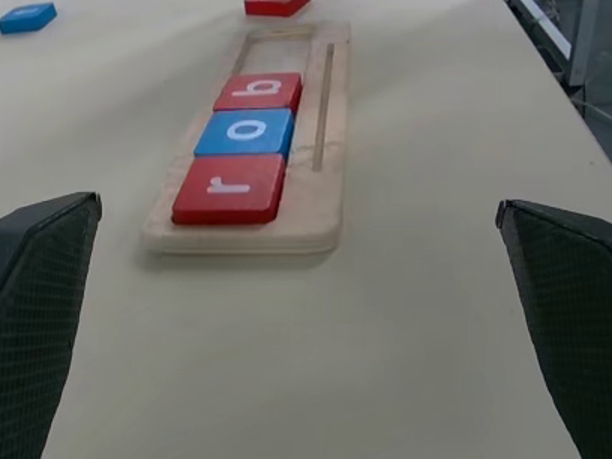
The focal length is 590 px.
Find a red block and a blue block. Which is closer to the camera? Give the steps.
Red block: pixel (276, 0), depth ≈ 31.2 cm
Blue block: pixel (246, 131), depth ≈ 19.7 cm
Depths: 19.7 < 31.2
Closer: blue block
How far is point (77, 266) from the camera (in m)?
0.091
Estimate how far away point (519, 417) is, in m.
0.102
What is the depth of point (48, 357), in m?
0.077
